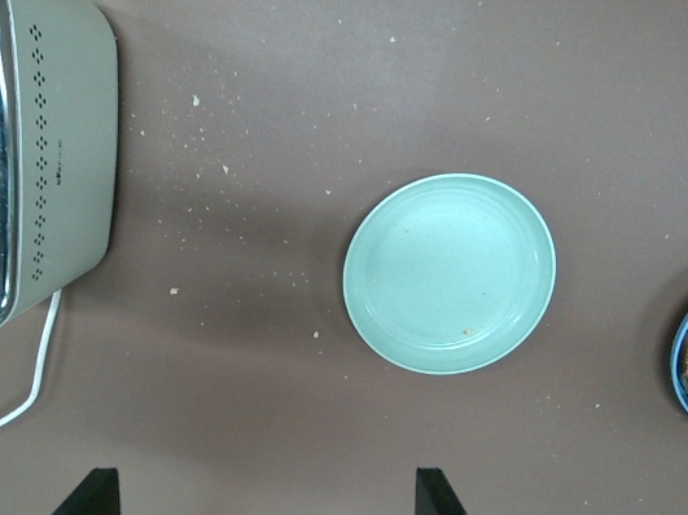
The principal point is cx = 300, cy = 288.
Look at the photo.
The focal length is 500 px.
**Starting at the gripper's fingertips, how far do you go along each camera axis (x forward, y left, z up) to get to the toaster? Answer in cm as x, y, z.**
(11.8, 16.0, 18.5)

